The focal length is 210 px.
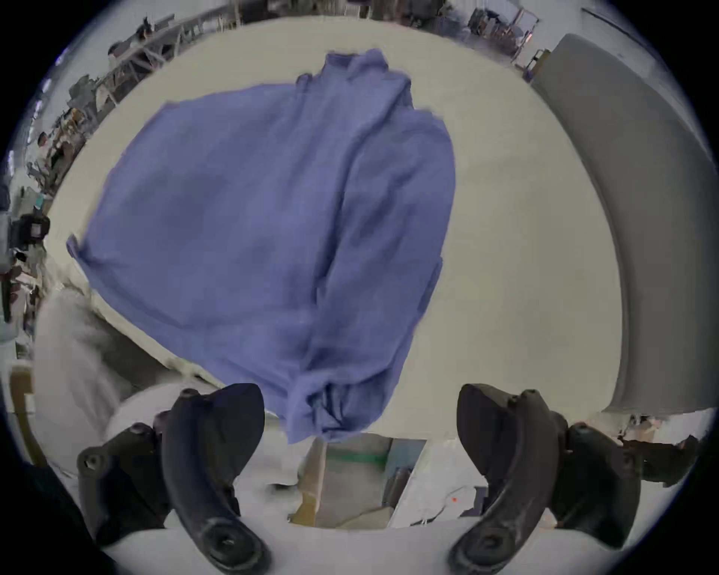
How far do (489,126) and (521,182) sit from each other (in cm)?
14.1

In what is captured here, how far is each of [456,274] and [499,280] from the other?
0.07 m

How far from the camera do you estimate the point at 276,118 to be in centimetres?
23.4

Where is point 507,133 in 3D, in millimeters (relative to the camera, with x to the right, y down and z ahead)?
(306, -319, 290)

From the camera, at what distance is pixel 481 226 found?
24.6cm

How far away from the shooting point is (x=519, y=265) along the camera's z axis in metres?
0.24

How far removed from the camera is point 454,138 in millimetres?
255

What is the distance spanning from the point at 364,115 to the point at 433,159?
11.6cm

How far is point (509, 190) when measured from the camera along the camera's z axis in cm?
25.0

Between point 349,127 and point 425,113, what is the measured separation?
0.14 meters

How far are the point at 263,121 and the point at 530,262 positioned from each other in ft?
1.45

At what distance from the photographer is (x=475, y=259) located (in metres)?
0.24

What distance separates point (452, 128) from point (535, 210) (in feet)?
0.62

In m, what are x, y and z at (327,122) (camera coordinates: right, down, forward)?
(-0.045, -0.233, 0.240)

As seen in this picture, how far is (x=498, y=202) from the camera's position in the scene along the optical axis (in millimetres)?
246

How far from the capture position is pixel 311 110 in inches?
9.27

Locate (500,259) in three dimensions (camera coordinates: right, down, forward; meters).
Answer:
(0.189, -0.038, 0.243)

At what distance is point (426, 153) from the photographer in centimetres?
24.5
